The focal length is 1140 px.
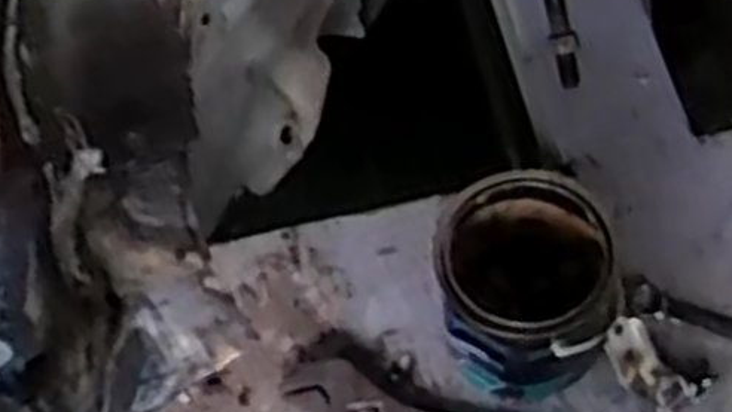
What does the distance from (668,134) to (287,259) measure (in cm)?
41.7

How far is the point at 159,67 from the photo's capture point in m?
0.492

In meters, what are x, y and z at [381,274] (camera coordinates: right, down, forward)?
(0.016, 0.069, 1.156)

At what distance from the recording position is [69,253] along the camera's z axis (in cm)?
53.4

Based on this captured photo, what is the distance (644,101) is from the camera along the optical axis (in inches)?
46.72

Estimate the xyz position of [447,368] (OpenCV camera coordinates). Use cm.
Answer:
(7.7, 15.5, 108.7)

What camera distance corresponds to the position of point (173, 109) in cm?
51.2

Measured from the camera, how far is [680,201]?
45.21 inches

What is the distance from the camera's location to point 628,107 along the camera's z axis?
118.0 cm

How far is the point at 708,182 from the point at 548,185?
0.251m

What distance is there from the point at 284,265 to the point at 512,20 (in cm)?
39.8

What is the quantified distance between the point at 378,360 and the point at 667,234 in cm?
31.9

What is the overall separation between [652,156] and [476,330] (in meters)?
0.318

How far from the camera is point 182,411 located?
3.613 ft

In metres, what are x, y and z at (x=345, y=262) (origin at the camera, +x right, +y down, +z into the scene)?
(-0.019, 0.057, 1.163)

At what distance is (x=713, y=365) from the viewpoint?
104.9cm

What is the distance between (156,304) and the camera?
25.90 inches

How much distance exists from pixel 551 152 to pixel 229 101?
573 mm
